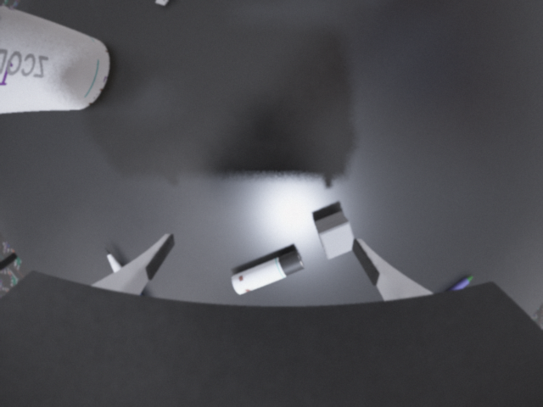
Relative to the claw's center line in the wrist camera, how far up or down is the battery?
=> Around 0.040 m down, I think.
Can you confirm the can lies to the right of the end effector? Write 1 for yes and 0 for no.
=> 0
With respect to the gripper, is point (107, 60) located on the left or on the right?
=> Left for point (107, 60).
What about the cube, within 0.04 m of the jaw tips? Write 1 for yes and 0 for no.
=> 0
After going 0.09 m forward, am I still short of point (394, 197)? Write 1 for yes and 0 for no.
=> 0
How far must the fingertips go to be at point (398, 95)?
=> 0.129 m away.
